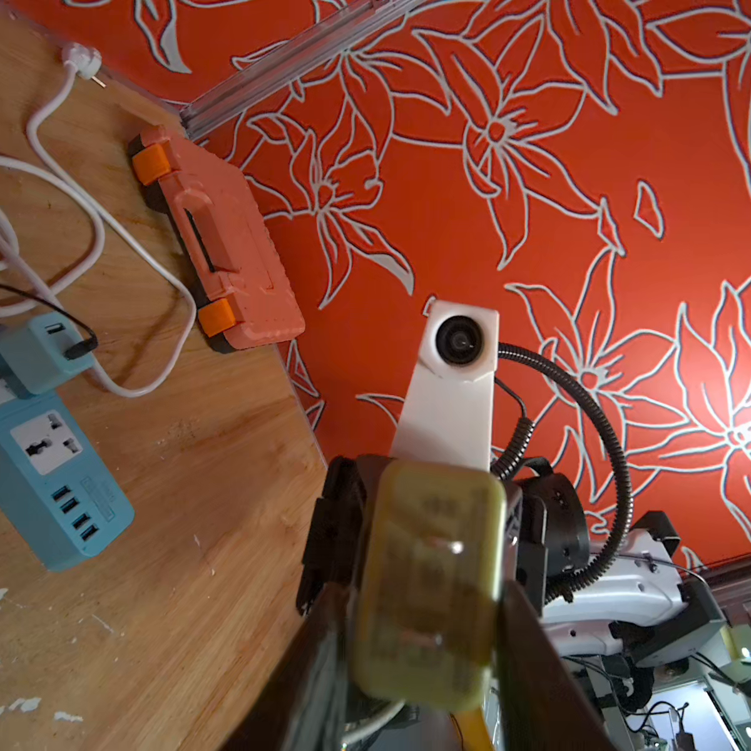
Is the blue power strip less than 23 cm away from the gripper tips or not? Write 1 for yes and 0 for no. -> 0
